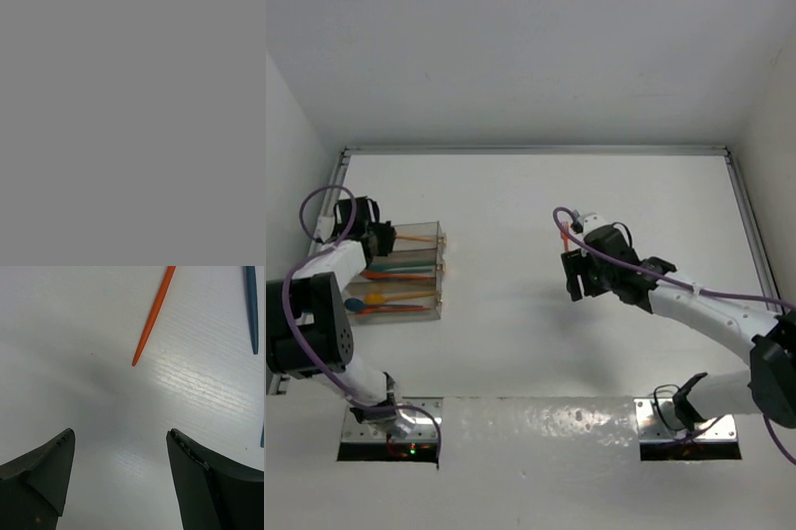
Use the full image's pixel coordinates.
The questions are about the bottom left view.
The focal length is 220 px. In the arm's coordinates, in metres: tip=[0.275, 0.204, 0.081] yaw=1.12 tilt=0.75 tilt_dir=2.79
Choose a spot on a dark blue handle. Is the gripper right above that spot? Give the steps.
Dark blue handle: pixel (251, 310)
Going straight down, the gripper lands at: (126, 411)
Error right in the image ~ 0.129 m
Error up in the image ~ 0.105 m
Image right, in the arm's axes = (cos(yaw), sin(yaw)) = (cos(1.12), sin(1.12)) = (0.436, 0.900)
Image up, in the arm's axes = (-sin(yaw), cos(yaw)) = (-0.900, 0.436)
Move = error right * image right + error up * image up = 0.129 * (0.436, 0.900) + 0.105 * (-0.900, 0.436) = (-0.038, 0.162) m
Goal = tip + move = (0.275, 0.204) + (-0.038, 0.162) = (0.237, 0.366) m
Length of the move = sqrt((-0.038)**2 + 0.162**2) = 0.166 m
Lined up (within 0.02 m)? 0.166 >= 0.02, so no
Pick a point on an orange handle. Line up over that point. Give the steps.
Orange handle: pixel (154, 315)
Going straight down, the gripper lands at: (126, 411)
Error right in the image ~ 0.030 m
Error up in the image ~ 0.102 m
Image right, in the arm's axes = (cos(yaw), sin(yaw)) = (cos(1.12), sin(1.12)) = (0.436, 0.900)
Image up, in the arm's axes = (-sin(yaw), cos(yaw)) = (-0.900, 0.436)
Move = error right * image right + error up * image up = 0.030 * (0.436, 0.900) + 0.102 * (-0.900, 0.436) = (-0.079, 0.071) m
Goal = tip + move = (0.275, 0.204) + (-0.079, 0.071) = (0.196, 0.275) m
Length of the move = sqrt((-0.079)**2 + 0.071**2) = 0.106 m
Lined up to begin with (within 0.02 m)? 0.106 >= 0.02, so no
